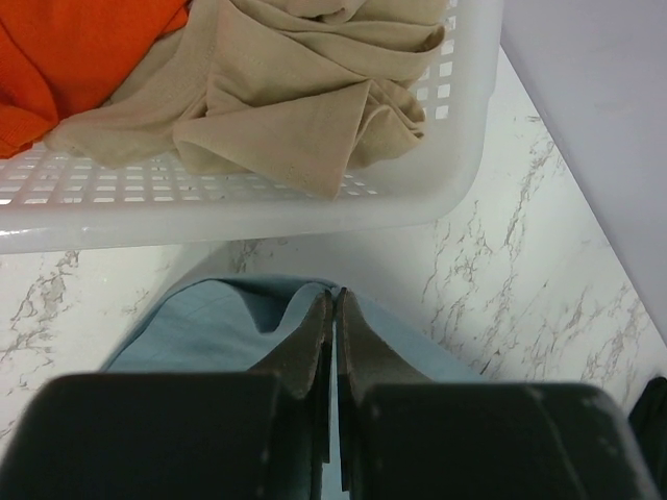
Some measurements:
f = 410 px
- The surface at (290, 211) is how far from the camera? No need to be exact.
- 0.17 meters
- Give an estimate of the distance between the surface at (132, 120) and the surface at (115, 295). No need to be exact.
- 0.11 meters
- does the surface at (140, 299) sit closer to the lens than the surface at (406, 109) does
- No
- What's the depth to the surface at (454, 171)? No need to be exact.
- 0.20 meters
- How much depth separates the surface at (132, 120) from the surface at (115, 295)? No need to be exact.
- 0.06 meters
